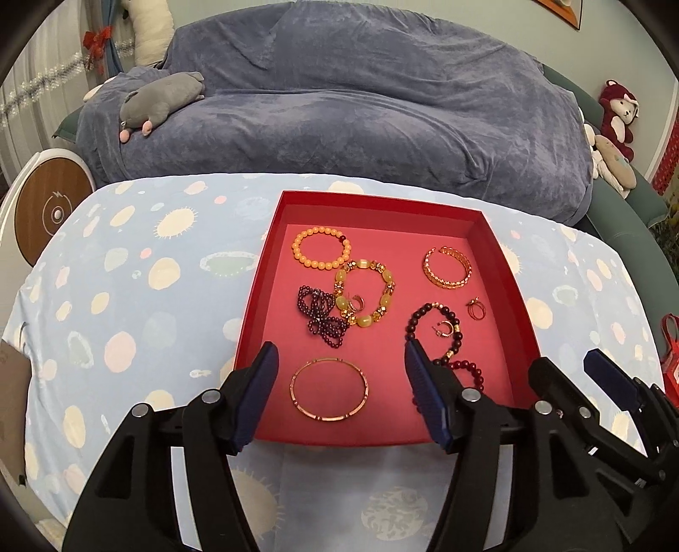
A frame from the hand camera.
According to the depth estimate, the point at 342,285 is 25.4 cm from the camera.
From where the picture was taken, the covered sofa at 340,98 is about 79.3 cm away.
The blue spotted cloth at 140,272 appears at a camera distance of 25.1 cm.
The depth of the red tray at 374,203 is 28.3 cm.
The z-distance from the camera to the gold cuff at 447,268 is 28.3 cm.
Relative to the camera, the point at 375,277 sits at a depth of 26.9 cm.
